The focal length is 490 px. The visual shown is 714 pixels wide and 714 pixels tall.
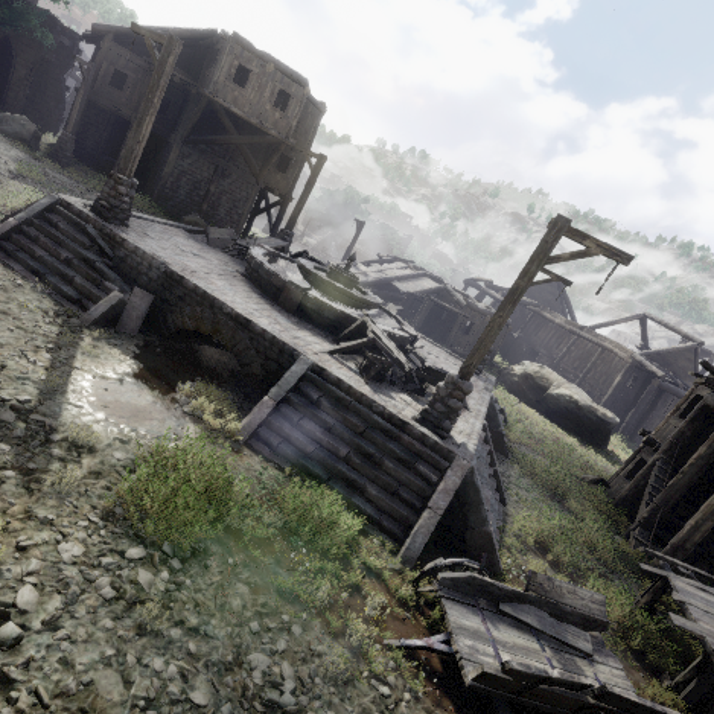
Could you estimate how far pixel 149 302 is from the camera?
36.0 ft

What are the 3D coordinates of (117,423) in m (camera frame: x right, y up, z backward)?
(-3.86, -1.07, -7.55)

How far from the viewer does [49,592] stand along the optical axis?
462 centimetres

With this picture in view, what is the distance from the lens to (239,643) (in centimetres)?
529

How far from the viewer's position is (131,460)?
6961 mm

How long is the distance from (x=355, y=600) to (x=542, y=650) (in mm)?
2650

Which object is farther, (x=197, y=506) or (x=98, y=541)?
(x=197, y=506)

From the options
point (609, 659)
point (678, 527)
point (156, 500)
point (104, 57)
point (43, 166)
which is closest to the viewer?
point (156, 500)

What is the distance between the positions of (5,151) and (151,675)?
916 inches

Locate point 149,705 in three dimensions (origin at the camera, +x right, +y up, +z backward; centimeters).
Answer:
(-186, -311, -424)

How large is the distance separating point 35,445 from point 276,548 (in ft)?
11.7

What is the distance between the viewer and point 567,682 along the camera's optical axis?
19.5ft

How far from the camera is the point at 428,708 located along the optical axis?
591 centimetres

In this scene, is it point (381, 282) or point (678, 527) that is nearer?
point (678, 527)

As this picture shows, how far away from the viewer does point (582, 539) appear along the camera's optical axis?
13.4 metres

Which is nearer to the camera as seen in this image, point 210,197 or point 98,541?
point 98,541

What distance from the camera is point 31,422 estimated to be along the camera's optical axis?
21.5 feet

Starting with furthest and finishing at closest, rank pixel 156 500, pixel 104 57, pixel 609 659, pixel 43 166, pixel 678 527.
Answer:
pixel 104 57, pixel 43 166, pixel 678 527, pixel 609 659, pixel 156 500

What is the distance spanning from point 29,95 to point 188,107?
53.5ft

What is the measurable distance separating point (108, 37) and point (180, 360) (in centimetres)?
2315

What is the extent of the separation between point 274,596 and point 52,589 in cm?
259

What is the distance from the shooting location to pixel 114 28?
2403 cm

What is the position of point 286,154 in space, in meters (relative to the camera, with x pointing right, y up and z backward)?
(-4.25, 12.11, -28.68)
